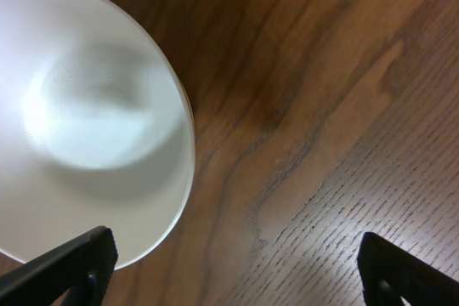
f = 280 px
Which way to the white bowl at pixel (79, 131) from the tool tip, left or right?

left

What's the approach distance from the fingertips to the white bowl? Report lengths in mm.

73 millimetres

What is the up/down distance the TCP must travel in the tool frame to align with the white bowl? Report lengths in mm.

up 17 millimetres

